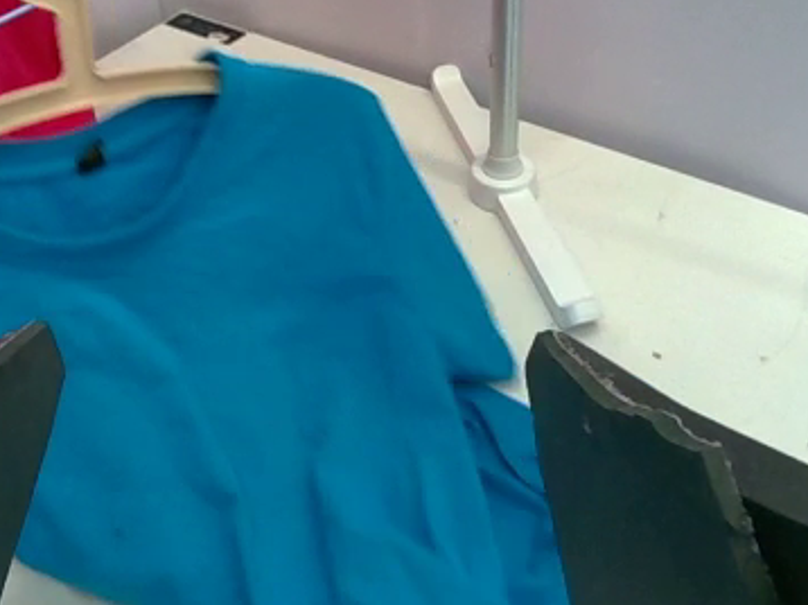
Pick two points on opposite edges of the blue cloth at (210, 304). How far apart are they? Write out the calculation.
Physical size ≈ 31.2 cm
Edges: (90, 591), (308, 75)
Apparent size = √((308 − 90)² + (591 − 75)²) = 560 px
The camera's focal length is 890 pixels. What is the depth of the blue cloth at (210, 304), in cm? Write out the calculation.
Distance from the camera = focal length × physical size ÷ apparent size = 890 × 31.2 ÷ 560 = 49.6 cm
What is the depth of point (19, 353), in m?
0.132
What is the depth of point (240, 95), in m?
0.489
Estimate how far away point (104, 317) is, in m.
0.474
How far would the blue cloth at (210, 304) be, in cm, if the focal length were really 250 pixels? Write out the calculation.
Distance from the camera = focal length × physical size ÷ apparent size = 250 × 31.2 ÷ 560 = 13.9 cm
